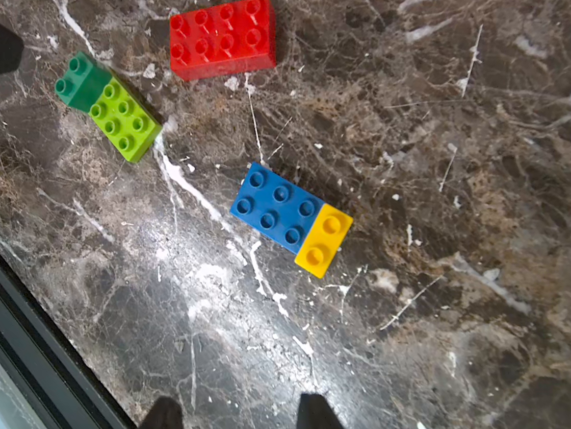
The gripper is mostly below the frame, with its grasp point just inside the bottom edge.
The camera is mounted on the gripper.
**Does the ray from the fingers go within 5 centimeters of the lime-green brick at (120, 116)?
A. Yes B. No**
B

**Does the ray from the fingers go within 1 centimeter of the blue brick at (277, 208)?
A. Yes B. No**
B

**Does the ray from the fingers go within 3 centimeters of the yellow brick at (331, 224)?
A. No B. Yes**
A

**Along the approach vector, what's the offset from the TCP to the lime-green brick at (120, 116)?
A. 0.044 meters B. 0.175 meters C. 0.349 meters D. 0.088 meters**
B

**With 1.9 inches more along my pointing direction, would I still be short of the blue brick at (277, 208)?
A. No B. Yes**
B

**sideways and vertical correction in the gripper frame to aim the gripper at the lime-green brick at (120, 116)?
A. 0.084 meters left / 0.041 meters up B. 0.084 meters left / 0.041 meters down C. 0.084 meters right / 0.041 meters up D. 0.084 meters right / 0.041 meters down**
A

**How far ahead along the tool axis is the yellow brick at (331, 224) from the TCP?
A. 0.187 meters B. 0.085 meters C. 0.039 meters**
B

